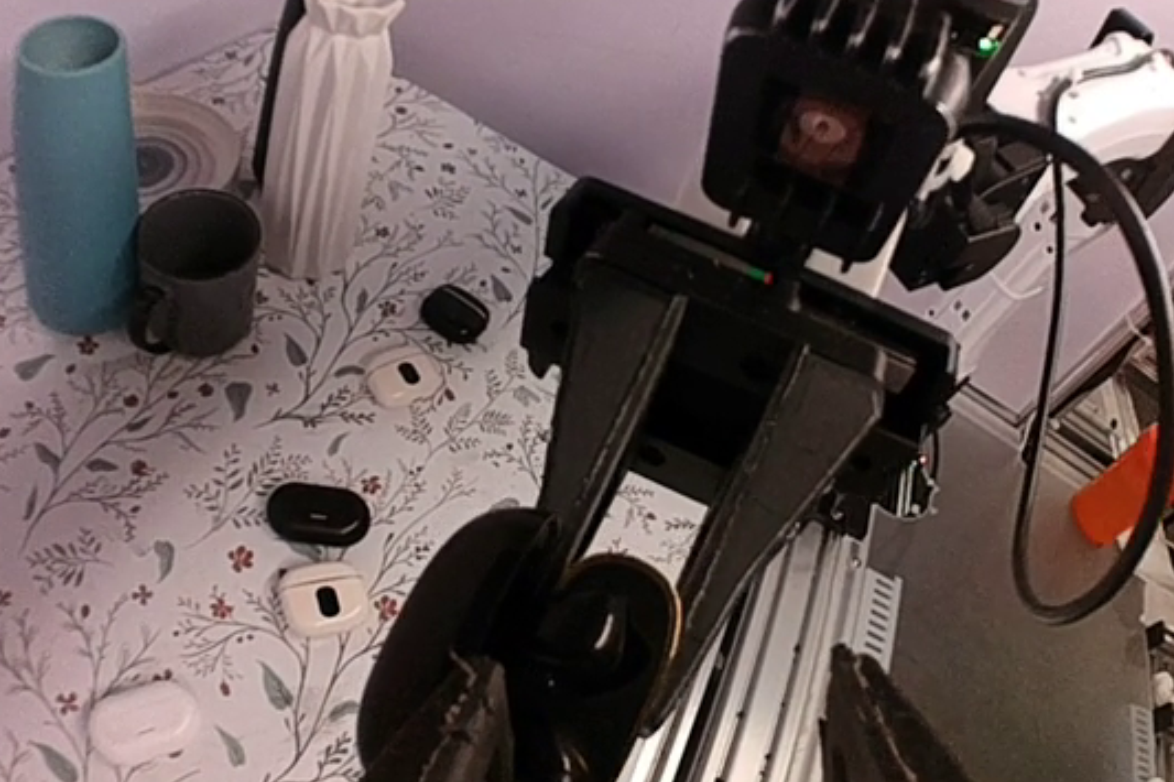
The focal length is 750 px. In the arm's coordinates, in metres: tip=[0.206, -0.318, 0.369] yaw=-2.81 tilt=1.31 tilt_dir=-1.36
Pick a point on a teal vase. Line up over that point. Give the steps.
Teal vase: at (71, 126)
Where the gripper would land: (619, 721)
Error right in the image ≈ -0.289 m
Error up in the image ≈ 0.275 m
Image right, in the arm's axes = (cos(yaw), sin(yaw)) = (cos(-2.81), sin(-2.81)) = (-0.946, -0.326)
Image up, in the arm's axes = (-sin(yaw), cos(yaw)) = (0.326, -0.946)
Move = error right × image right + error up × image up = -0.289 × (-0.946, -0.326) + 0.275 × (0.326, -0.946) = (0.363, -0.166) m
Goal = tip + move = (0.206, -0.318) + (0.363, -0.166) = (0.569, -0.484) m
Length of the move = √(0.363² + (-0.166)²) = 0.399 m
Already lined up (within 0.02 m)? 0.399 ≥ 0.02, so no
